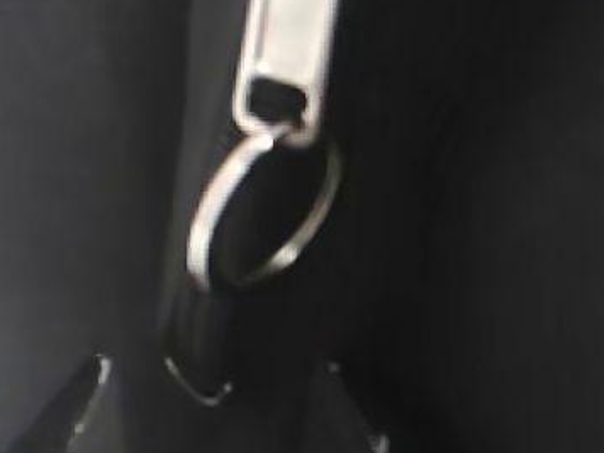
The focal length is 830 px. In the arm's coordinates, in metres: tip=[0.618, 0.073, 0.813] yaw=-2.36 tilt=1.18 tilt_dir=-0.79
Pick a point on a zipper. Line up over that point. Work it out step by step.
Zipper: at (275, 67)
Where the gripper would land: (219, 423)
Gap right in the picture ≈ 0.005 m
Gap up in the picture ≈ 0.012 m
Picture right, in the arm's axes = (cos(yaw), sin(yaw)) = (cos(-2.36), sin(-2.36)) = (-0.710, -0.704)
Picture up, in the arm's axes = (-sin(yaw), cos(yaw)) = (0.704, -0.710)
Move = gap right * picture right + gap up * picture up = 0.005 * (-0.710, -0.704) + 0.012 * (0.704, -0.710) = (0.005, -0.012) m
Goal = tip + move = (0.618, 0.073) + (0.005, -0.012) = (0.623, 0.061) m
Distance to move = sqrt(0.005^2 + (-0.012)^2) = 0.013 m
Already lined up (within 0.02 m)? 0.013 < 0.02, so yes
